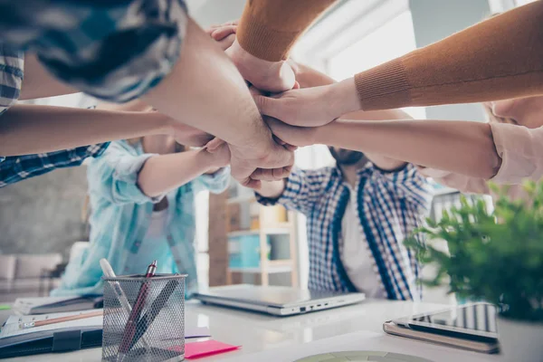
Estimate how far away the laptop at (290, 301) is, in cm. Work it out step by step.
Edges: (195, 294), (360, 302)
Real size across the view ~ 37.6 cm
Apparent size = sqrt((360 - 195)**2 + (302 - 294)**2) = 165 px
Focal length ~ 340 px
Depth = focal length * real size / apparent size = 340 * 37.6 / 165 = 77.5 cm
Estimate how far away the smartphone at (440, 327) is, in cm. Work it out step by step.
Edges: (382, 325), (499, 345)
Real size across the view ~ 17.1 cm
Apparent size = sqrt((499 - 382)**2 + (345 - 325)**2) = 119 px
Depth = focal length * real size / apparent size = 340 * 17.1 / 119 = 48.9 cm
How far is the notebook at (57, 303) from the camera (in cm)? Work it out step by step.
Edges: (13, 307), (102, 302)
Real size across the view ~ 20.9 cm
Apparent size = sqrt((102 - 13)**2 + (307 - 302)**2) = 89 px
Depth = focal length * real size / apparent size = 340 * 20.9 / 89 = 79.8 cm
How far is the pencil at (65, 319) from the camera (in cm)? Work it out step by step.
Edges: (18, 326), (102, 312)
Real size across the view ~ 15.7 cm
Apparent size = sqrt((102 - 18)**2 + (326 - 312)**2) = 85 px
Depth = focal length * real size / apparent size = 340 * 15.7 / 85 = 62.8 cm
